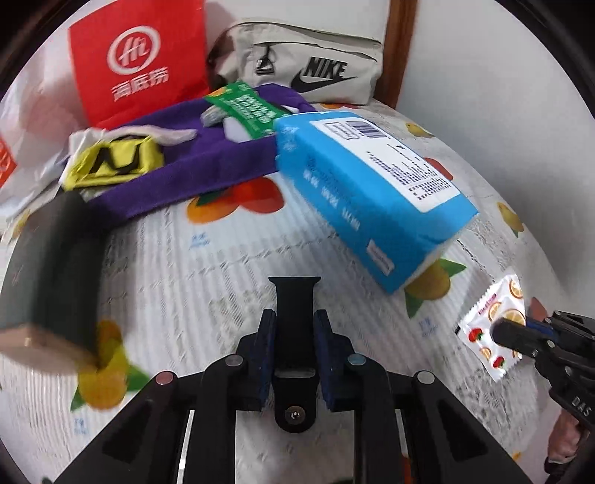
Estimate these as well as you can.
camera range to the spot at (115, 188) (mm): 138
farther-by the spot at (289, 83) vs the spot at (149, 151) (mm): 137
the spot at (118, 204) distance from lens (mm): 144
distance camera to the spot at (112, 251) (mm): 149
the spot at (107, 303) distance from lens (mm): 123
